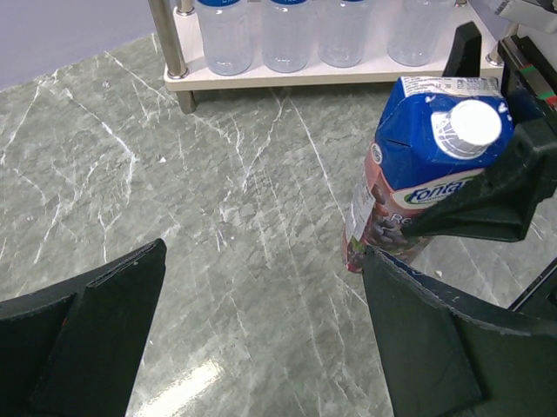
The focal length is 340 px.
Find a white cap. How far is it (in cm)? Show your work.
Location: (473, 125)
Edges: (445, 151), (492, 108)
Apparent size = √((492 − 445)² + (151 − 108)²) = 64 px
Actual size ≈ 3.5 cm
Distance from the camera = focal length × actual size / apparent size = 340 × 3.5 / 64 = 18.6 cm
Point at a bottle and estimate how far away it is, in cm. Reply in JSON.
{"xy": [223, 17], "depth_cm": 40.4}
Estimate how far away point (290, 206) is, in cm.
43.7
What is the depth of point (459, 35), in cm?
22.3
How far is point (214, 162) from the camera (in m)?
0.472
